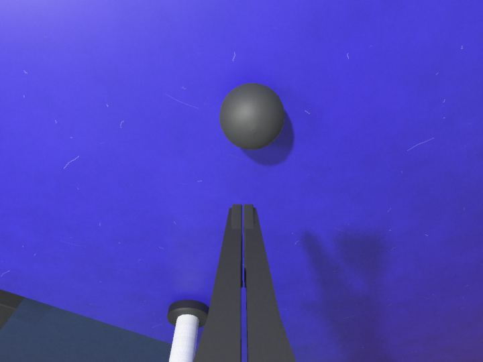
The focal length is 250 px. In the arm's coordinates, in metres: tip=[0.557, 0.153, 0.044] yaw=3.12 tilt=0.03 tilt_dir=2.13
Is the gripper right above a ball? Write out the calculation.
Ball: at (251, 116)
Spot straight below the gripper: (239, 124)
Offset right in the picture: about 0.011 m
Offset up in the picture: about 0.007 m
Picture right, in the arm's axes = (cos(yaw), sin(yaw)) = (cos(3.12), sin(3.12)) = (-1.000, 0.022)
Picture up, in the arm's axes = (-sin(yaw), cos(yaw)) = (-0.022, -1.000)
Move = offset right * picture right + offset up * picture up = 0.011 * (-1.000, 0.022) + 0.007 * (-0.022, -1.000) = (-0.011, -0.007) m
New position = tip + move = (0.557, 0.153) + (-0.011, -0.007) = (0.546, 0.146) m
Distance to move = sqrt((-0.011)^2 + (-0.007)^2) = 0.013 m
Lined up (within 0.02 m)? 0.013 < 0.02, so yes
